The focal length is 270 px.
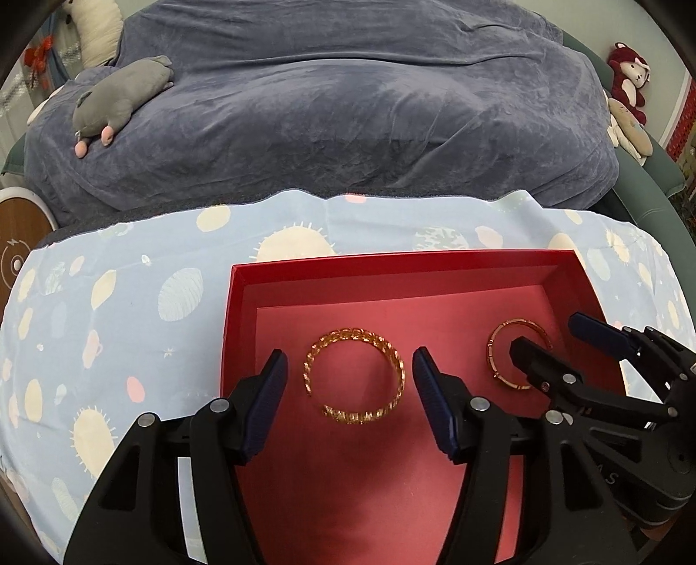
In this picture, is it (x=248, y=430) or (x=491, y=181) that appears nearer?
(x=248, y=430)

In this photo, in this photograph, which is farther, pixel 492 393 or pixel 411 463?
pixel 492 393

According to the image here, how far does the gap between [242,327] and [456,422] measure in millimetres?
117

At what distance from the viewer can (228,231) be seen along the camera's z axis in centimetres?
20.9

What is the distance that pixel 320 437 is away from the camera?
13.3 cm

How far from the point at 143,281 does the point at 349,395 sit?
19.1 centimetres

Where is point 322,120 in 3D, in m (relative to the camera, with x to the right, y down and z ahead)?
(-0.060, -0.365, 0.521)

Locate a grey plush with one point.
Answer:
(118, 102)

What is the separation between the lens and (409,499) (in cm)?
11.3

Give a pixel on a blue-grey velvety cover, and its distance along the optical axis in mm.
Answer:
[348, 109], 515 mm

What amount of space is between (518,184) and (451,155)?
26.1 centimetres

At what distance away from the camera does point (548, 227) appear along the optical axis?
0.208 metres

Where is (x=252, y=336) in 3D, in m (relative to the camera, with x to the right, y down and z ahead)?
(-0.059, 0.033, 0.156)

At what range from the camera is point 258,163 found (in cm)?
57.5

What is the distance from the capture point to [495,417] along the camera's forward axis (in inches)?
2.42

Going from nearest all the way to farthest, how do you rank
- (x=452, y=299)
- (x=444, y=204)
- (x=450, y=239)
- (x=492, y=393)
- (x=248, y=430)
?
(x=248, y=430) < (x=492, y=393) < (x=452, y=299) < (x=450, y=239) < (x=444, y=204)

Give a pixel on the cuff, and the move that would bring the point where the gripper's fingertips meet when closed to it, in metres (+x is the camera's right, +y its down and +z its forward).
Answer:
[355, 376], offset (0.004, 0.021, 0.022)

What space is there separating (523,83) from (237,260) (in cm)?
109.6

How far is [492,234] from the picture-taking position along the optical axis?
0.723 feet

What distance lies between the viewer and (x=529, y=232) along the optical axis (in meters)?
0.218
